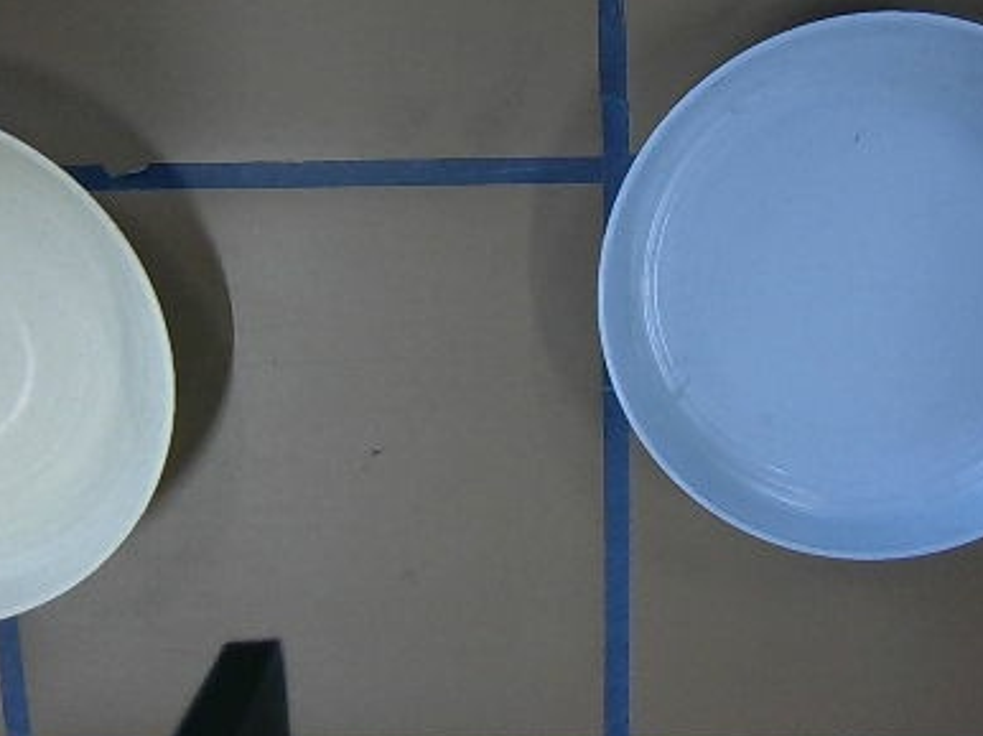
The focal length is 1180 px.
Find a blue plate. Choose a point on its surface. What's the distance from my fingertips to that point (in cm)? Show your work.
Where the fingertips would meet: at (642, 668), depth ~ 16.0 cm
Blue plate: at (879, 281), depth ~ 44.6 cm
Ahead = object depth - fingertip depth = 44.6 - 16.0 = 28.6 cm
Right of the fingertips ~ 10.9 cm
Down from the fingertips ~ -3.9 cm
Distance = sqrt(ahead**2 + right**2 + down**2) = sqrt(28.6**2 + 10.9**2 + (-3.9)**2) = 30.9 cm
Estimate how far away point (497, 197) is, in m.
0.445
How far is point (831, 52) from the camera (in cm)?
42.1
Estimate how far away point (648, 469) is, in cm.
46.3
